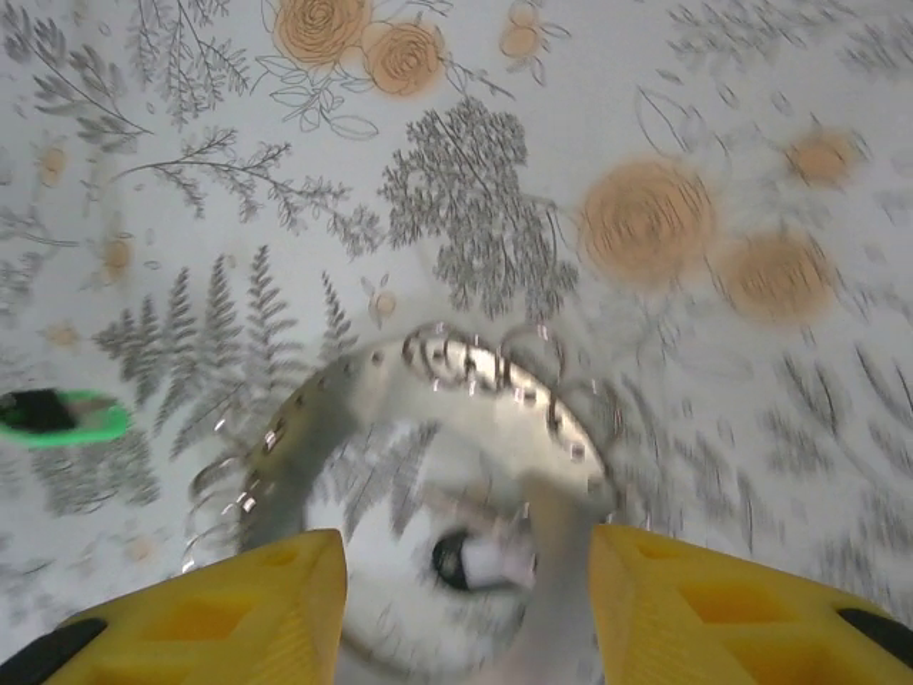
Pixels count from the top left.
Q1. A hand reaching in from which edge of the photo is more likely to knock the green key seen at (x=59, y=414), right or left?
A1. left

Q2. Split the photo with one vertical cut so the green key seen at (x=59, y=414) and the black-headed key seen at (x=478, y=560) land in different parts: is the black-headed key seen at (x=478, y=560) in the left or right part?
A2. right

